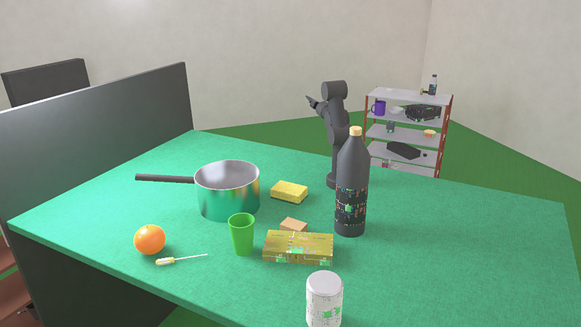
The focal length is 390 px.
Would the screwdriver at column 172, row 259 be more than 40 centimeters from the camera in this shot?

Yes

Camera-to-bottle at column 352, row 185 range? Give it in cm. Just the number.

100.9

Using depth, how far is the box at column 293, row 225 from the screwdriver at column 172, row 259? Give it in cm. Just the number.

33.5

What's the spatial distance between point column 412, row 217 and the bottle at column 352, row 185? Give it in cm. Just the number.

28.2

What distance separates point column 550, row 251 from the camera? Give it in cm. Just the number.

101.9

